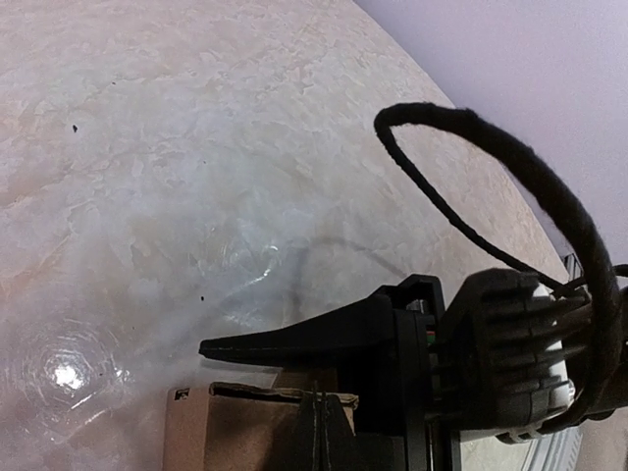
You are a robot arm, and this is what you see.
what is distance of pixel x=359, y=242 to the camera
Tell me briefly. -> From where the picture was taken, pixel x=359, y=242 is about 267 mm away.
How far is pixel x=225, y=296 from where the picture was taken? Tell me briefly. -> In this image, the depth of pixel x=225, y=296 is roughly 194 mm.
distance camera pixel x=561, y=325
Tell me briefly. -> The z-distance from the camera to pixel x=561, y=325 is 64 mm.
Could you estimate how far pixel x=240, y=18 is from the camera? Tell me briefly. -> Pixel x=240, y=18 has a depth from the camera of 333 mm.
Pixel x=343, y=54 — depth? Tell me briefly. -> Seen from the camera, pixel x=343, y=54 lies at a depth of 406 mm.
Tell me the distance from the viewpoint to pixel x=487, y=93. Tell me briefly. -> From the viewpoint of this photo, pixel x=487, y=93 is 540 mm away.
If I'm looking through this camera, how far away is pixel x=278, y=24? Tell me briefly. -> The estimated depth of pixel x=278, y=24 from the camera is 365 mm.
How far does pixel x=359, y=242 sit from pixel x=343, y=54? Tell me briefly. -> Between pixel x=343, y=54 and pixel x=359, y=242, the distance is 277 mm.
